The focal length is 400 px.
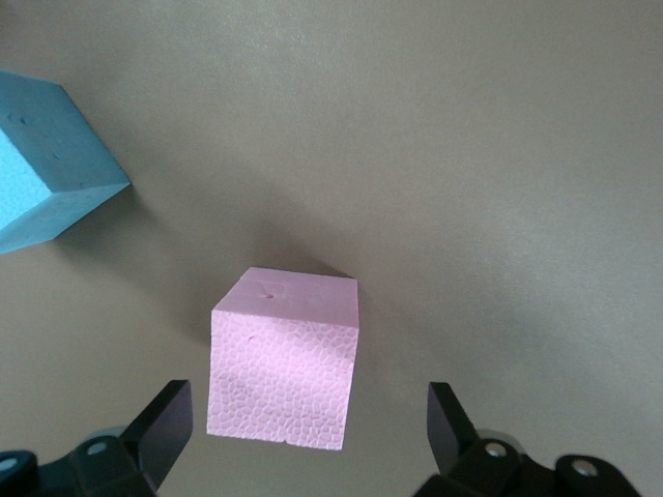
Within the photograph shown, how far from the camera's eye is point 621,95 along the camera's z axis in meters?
0.195

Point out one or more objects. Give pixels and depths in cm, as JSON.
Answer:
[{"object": "light blue block", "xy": [41, 167], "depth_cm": 15.9}, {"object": "loose pink block", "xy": [285, 362], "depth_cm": 16.7}]

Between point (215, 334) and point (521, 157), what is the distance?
0.171m

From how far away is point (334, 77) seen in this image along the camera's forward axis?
0.198 meters

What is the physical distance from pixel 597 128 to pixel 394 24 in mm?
114

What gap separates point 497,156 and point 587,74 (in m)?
0.056

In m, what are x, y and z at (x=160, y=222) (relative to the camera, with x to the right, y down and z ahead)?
(-0.095, -0.017, 0.218)

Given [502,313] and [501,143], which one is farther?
[502,313]

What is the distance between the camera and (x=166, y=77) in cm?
20.0

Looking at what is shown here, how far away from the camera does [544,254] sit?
0.708 feet

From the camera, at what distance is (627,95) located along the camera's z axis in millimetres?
195

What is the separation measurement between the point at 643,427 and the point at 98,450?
28.8 centimetres

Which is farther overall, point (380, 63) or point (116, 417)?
point (116, 417)

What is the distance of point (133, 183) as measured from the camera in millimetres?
214

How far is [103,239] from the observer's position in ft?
0.728

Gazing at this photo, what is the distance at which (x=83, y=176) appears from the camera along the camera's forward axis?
7.08 inches

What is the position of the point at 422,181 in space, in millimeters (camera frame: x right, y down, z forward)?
(45, -37, 208)

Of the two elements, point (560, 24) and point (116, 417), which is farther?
point (116, 417)
